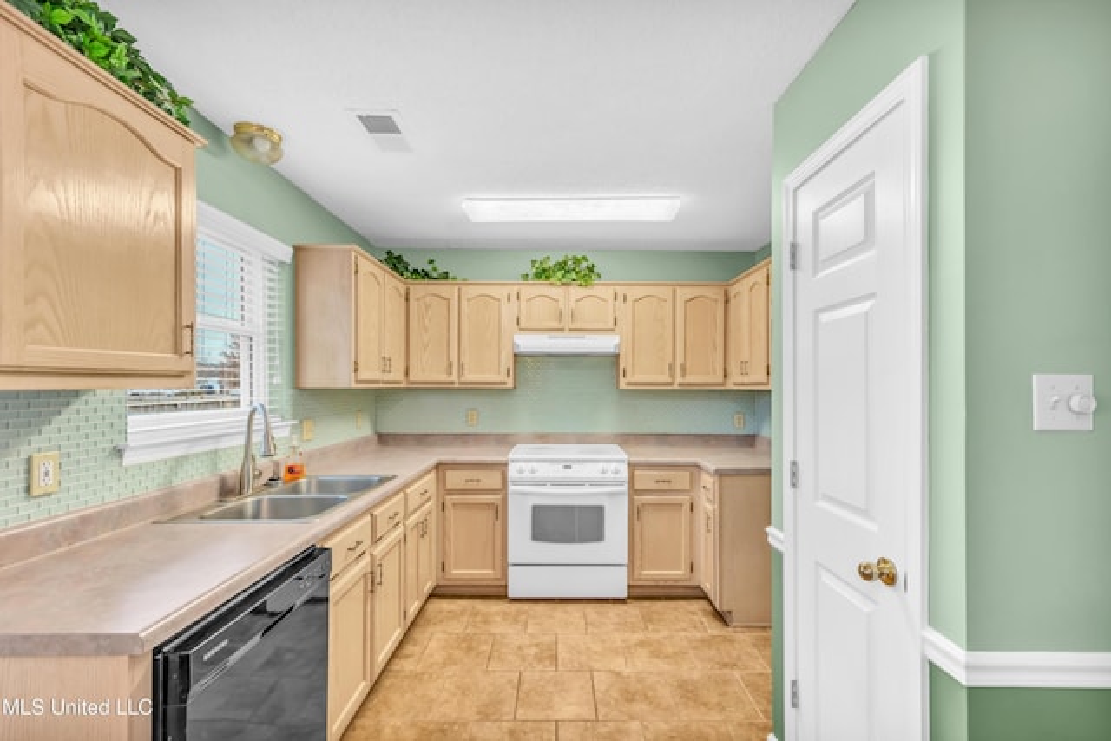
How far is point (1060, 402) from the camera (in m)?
1.053
